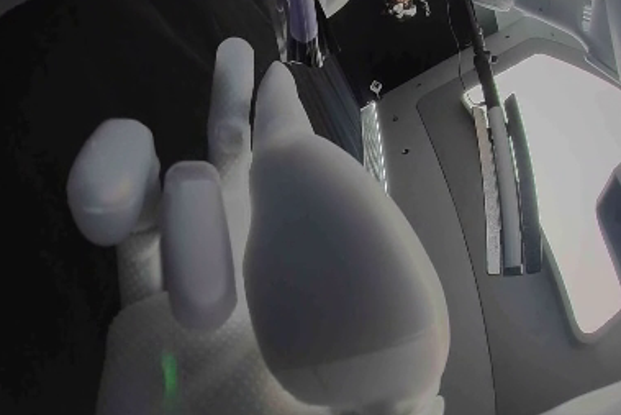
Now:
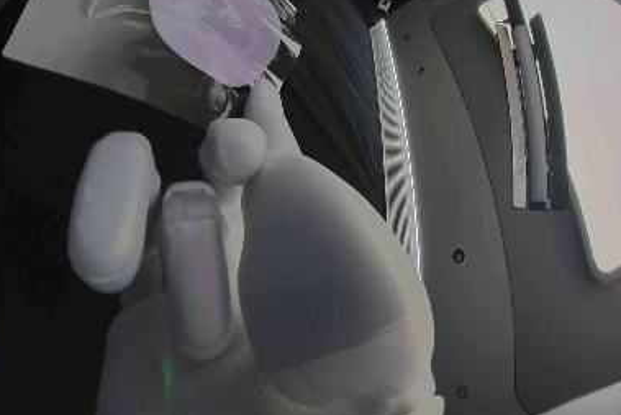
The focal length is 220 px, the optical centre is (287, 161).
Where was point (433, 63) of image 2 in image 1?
[418, 145]
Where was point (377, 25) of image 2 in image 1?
[368, 106]
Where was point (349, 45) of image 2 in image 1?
[339, 122]
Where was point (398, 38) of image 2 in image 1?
[387, 120]
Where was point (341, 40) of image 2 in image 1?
[332, 116]
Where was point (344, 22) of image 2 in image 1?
[336, 100]
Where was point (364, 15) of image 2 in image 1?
[357, 96]
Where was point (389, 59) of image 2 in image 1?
[376, 139]
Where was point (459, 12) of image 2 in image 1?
[442, 99]
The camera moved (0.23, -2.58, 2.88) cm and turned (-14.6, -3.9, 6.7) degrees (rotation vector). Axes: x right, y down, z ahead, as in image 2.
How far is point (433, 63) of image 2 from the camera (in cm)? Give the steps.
Match in image 1: (418, 145)
Lens distortion: too large to triangulate
Depth ≈ 173.2 cm
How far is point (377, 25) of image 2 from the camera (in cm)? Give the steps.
Match in image 1: (368, 106)
Lens distortion: too large to triangulate
Depth ≈ 266.1 cm
